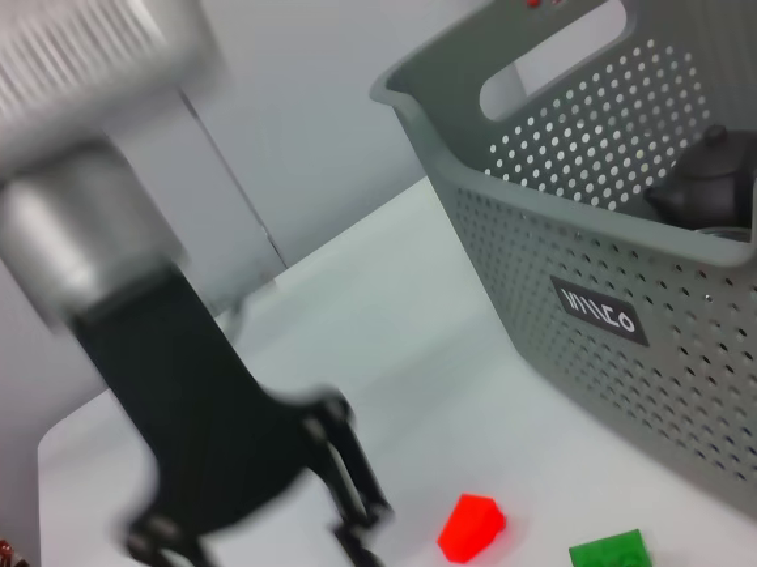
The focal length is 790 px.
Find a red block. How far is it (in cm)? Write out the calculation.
Location: (476, 521)
Edges: (455, 562), (490, 497)
Size in the image = √((490 − 455)² + (562 − 497)²) = 74 px
Real size ≈ 3.6 cm
Distance = focal length × real size / size in the image = 790 × 3.6 / 74 = 38.4 cm
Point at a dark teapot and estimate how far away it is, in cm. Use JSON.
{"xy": [706, 192], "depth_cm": 48.0}
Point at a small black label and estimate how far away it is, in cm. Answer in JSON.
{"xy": [609, 314], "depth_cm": 32.6}
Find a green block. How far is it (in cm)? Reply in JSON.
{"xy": [616, 555], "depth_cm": 34.5}
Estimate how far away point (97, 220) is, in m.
0.286
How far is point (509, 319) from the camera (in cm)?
45.6
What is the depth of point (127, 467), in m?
0.633
